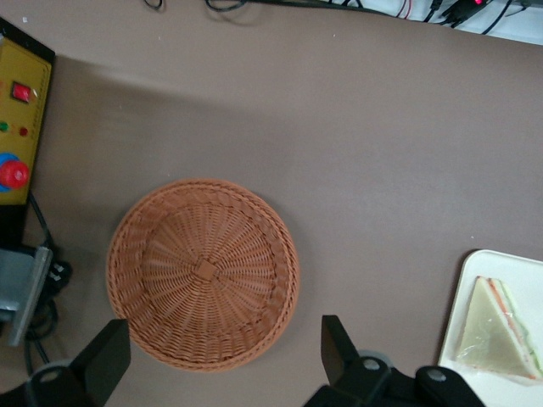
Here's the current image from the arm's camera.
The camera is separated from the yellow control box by forty-eight centimetres.
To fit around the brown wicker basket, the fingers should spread twenty-nine centimetres.
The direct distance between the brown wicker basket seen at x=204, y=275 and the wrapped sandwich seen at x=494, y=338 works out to forty-eight centimetres.
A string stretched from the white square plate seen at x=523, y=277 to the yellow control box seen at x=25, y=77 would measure eighty-three centimetres.
